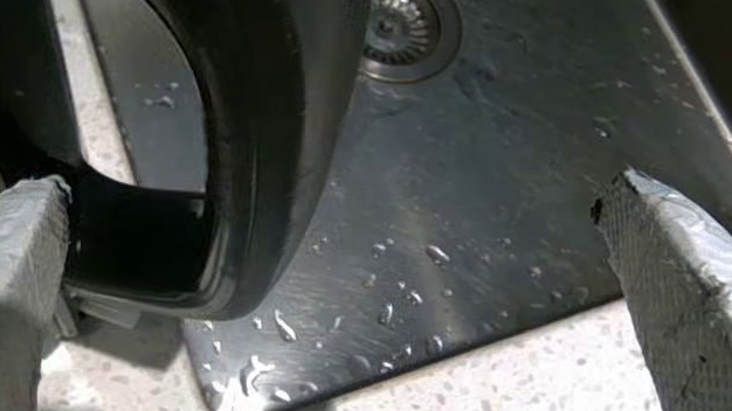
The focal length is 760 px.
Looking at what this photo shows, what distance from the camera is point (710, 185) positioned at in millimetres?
634

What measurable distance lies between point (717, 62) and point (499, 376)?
0.458 m

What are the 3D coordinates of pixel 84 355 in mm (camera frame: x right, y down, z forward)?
(-96, 51, 248)

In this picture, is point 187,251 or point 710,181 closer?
point 187,251

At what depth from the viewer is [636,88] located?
651 mm

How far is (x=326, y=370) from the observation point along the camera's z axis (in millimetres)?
514

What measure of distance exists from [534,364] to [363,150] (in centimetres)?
30.7

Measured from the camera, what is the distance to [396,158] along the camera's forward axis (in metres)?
0.585

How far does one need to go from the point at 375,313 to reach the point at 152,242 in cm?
37.3

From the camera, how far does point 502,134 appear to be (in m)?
0.611

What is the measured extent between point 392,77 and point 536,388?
14.10 inches

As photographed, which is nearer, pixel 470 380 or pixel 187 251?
pixel 187 251

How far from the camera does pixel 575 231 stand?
0.595 m

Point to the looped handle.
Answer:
(268, 41)

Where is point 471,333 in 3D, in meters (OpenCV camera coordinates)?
(0.073, 0.090, 0.545)

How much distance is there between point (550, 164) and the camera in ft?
2.005

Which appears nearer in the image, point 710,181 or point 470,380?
point 470,380

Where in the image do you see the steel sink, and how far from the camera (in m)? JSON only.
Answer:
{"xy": [515, 160], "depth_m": 0.605}

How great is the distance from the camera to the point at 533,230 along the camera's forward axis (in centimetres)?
58.8
